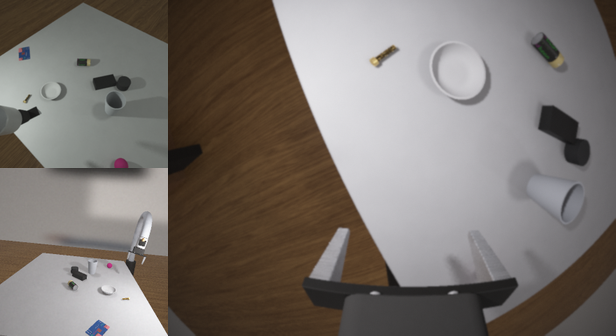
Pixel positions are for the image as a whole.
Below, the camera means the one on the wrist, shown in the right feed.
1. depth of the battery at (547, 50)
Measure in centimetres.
24.0 centimetres
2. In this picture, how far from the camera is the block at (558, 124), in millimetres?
270 millimetres
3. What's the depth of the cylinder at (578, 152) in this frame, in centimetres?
27.7 centimetres
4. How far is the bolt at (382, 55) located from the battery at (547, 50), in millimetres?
282 millimetres
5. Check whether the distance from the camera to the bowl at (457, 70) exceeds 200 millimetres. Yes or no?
yes
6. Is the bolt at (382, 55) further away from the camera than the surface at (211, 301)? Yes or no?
no
